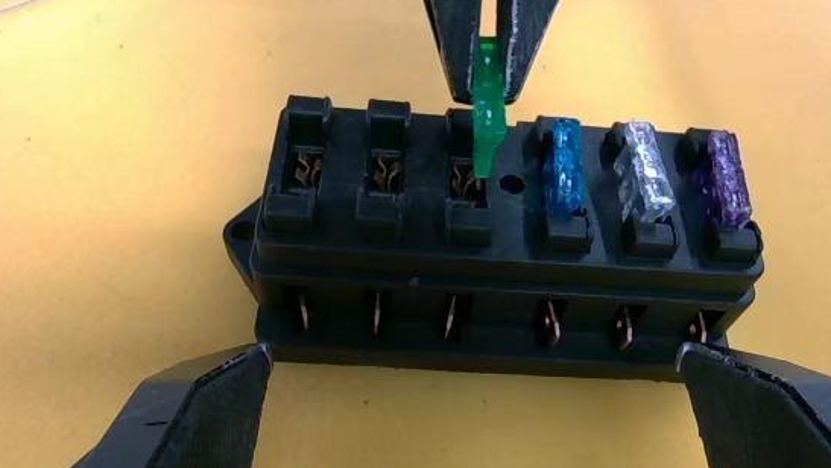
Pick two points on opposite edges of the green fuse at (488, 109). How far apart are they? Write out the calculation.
Actual size ≈ 2.2 cm
Endpoints: (486, 37), (490, 173)
Apparent size = √((490 − 486)² + (173 − 37)²) = 136 px
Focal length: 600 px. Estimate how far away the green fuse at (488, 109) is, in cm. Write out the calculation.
Distance = focal length × actual size ÷ apparent size = 600 × 2.2 ÷ 136 = 9.7 cm
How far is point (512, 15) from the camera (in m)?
0.09
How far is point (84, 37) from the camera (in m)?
0.17
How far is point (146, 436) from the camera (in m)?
0.07
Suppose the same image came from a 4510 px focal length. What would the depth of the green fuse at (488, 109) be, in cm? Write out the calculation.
Distance = focal length × actual size ÷ apparent size = 4510 × 2.2 ÷ 136 = 73.0 cm
